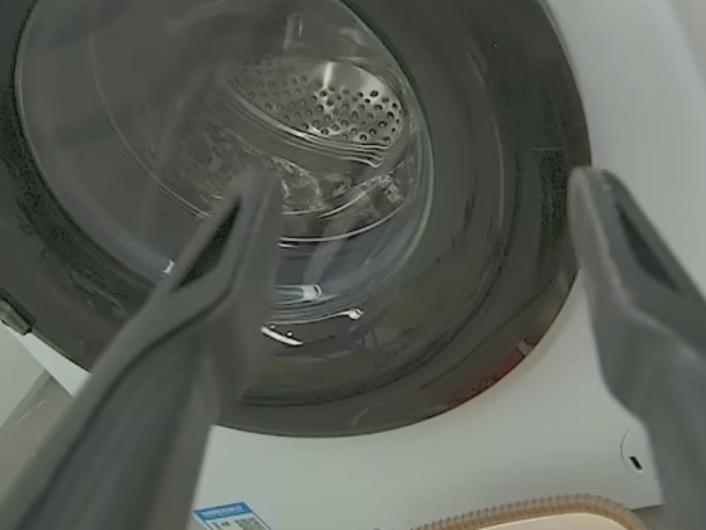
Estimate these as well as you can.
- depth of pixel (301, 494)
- 74.2 cm, roughly.
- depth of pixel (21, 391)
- 147.1 cm, roughly.
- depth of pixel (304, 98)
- 53.5 cm, roughly.
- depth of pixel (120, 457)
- 7.6 cm, roughly.
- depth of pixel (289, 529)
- 78.5 cm, roughly.
